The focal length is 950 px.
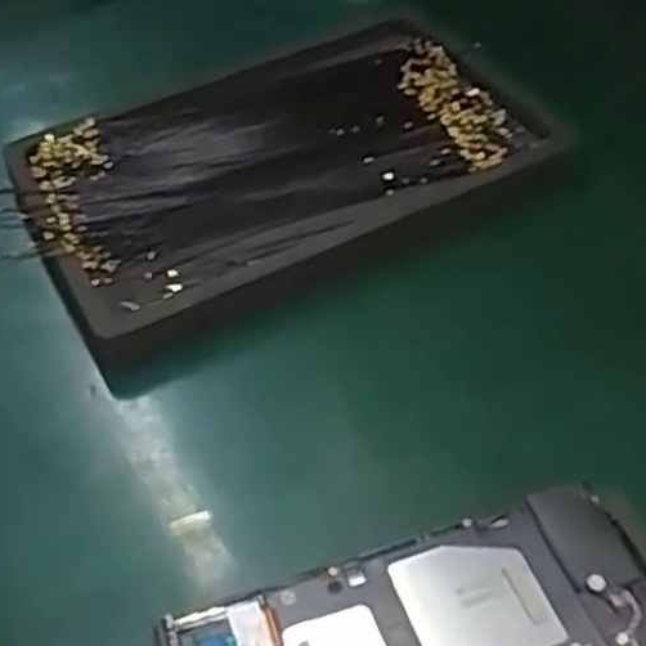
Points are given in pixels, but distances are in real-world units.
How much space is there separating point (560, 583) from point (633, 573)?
2.3 centimetres

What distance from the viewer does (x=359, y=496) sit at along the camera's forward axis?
0.360 m

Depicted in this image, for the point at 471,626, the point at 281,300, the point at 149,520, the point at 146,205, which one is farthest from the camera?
the point at 146,205

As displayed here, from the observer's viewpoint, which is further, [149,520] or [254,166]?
[254,166]

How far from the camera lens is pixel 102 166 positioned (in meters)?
0.467

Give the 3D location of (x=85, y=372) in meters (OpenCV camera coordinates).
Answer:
(-0.101, 0.021, 0.400)

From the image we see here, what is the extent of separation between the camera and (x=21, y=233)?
0.431 m

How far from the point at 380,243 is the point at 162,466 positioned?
13.8cm

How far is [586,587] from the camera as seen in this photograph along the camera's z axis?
0.301 meters

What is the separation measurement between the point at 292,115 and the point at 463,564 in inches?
10.15

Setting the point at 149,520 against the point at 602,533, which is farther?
the point at 149,520

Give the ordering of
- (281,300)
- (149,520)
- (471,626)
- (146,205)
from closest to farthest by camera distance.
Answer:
(471,626), (149,520), (281,300), (146,205)

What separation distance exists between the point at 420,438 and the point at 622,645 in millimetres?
112

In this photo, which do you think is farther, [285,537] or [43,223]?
[43,223]

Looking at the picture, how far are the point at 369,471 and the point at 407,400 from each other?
0.035 meters

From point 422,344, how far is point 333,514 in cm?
8.3

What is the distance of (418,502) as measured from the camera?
14.16 inches

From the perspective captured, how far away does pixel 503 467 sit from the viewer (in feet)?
1.207

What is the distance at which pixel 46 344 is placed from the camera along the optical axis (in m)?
0.408

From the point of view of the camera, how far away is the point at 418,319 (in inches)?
15.89

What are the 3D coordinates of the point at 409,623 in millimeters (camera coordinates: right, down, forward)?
(26, 92, 298)

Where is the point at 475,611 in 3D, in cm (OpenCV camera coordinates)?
(4.6, 8.8, 29.9)

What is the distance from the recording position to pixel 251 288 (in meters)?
0.402
